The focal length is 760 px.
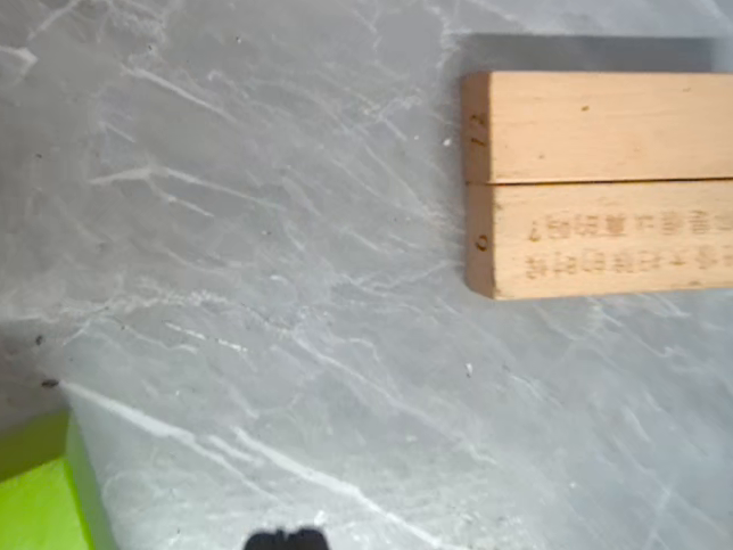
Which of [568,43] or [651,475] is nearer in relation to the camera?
[568,43]

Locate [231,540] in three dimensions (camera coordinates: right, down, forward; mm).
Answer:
(-32, 55, 185)

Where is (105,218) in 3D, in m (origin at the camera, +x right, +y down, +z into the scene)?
(-0.059, -0.012, 0.165)

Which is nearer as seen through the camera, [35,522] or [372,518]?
[35,522]

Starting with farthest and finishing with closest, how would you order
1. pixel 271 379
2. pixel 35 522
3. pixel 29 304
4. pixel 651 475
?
1. pixel 651 475
2. pixel 271 379
3. pixel 29 304
4. pixel 35 522

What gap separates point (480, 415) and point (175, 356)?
77 mm

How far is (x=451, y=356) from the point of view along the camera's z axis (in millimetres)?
197

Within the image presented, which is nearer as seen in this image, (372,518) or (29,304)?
(29,304)

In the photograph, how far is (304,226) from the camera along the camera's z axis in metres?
0.18

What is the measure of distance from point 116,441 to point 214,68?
8.1 centimetres

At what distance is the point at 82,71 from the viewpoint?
0.16 meters

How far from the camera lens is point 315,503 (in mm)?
191

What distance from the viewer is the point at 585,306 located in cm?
20.8

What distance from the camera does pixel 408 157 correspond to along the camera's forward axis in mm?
187

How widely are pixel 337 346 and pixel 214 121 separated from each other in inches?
2.27

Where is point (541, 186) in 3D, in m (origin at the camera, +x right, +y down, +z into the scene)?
(0.040, -0.020, 0.183)

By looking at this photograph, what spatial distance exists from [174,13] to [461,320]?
98mm

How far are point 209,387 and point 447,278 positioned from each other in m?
0.06

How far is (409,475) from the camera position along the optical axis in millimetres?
198

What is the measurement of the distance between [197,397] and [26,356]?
0.126 feet

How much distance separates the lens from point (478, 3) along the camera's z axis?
188mm

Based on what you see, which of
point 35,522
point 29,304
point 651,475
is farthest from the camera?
point 651,475

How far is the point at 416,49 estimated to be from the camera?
184mm
